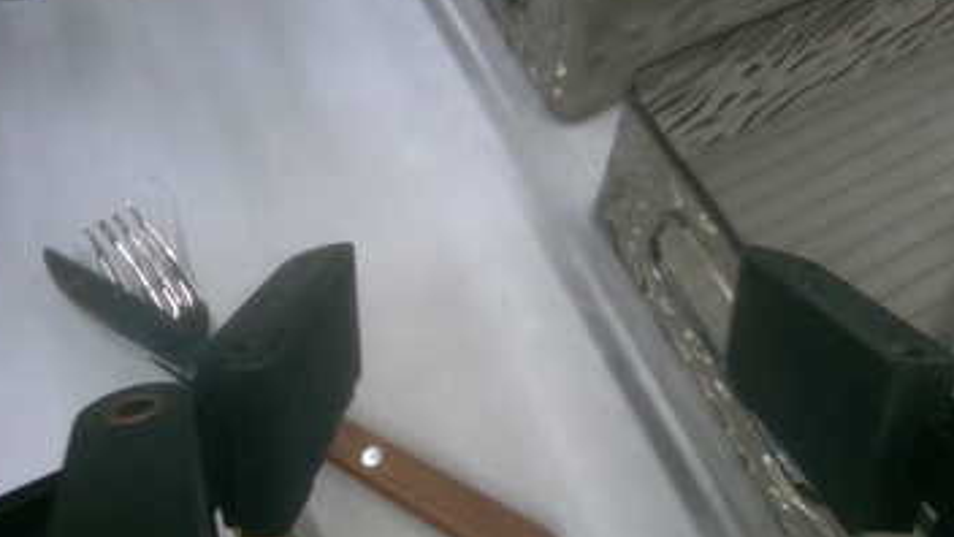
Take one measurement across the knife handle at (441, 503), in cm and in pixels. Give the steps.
Actual span: about 1.5 cm
Opposite edges: (429, 525), (454, 480)
Span in pixels = sqrt((454 - 429)^2 + (525 - 480)^2) = 51 px
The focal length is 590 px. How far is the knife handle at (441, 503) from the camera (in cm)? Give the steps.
Distance = focal length * actual span / span in pixels = 590 * 1.5 / 51 = 17.4 cm
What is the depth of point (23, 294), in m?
0.22
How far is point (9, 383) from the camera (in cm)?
20.4
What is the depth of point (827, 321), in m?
0.08
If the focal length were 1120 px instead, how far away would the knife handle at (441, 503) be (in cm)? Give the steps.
Distance = focal length * actual span / span in pixels = 1120 * 1.5 / 51 = 32.9 cm
